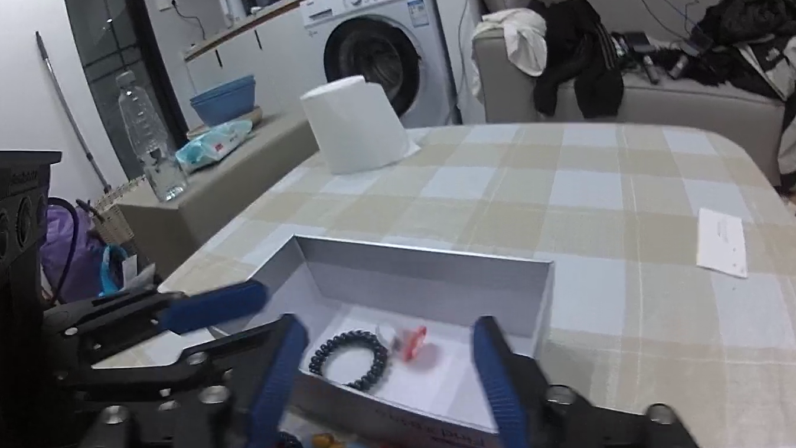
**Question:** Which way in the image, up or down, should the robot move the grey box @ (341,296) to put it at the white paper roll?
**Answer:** up

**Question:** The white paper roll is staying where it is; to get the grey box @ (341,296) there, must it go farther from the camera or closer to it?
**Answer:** farther

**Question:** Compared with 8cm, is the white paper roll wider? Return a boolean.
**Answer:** true

